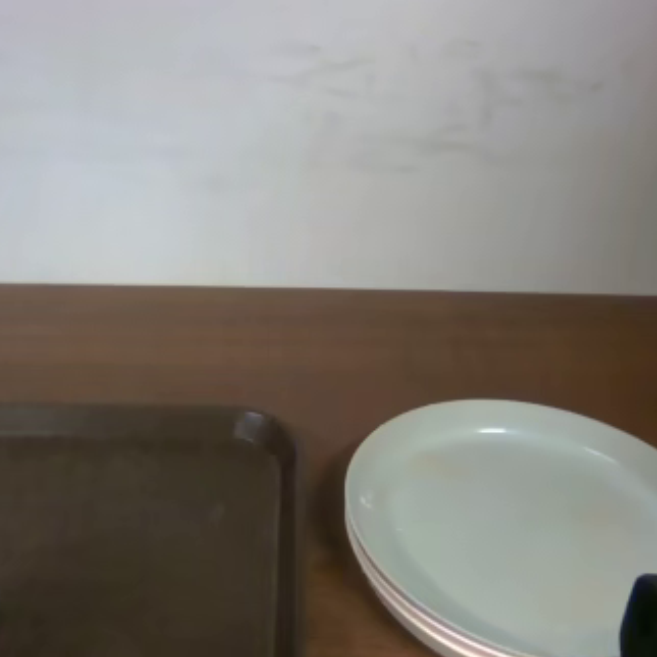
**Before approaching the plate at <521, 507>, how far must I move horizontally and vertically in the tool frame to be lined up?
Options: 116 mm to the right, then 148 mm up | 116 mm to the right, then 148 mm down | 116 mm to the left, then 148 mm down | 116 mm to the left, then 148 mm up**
116 mm to the right, then 148 mm down

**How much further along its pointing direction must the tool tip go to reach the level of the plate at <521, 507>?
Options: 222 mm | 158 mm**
222 mm

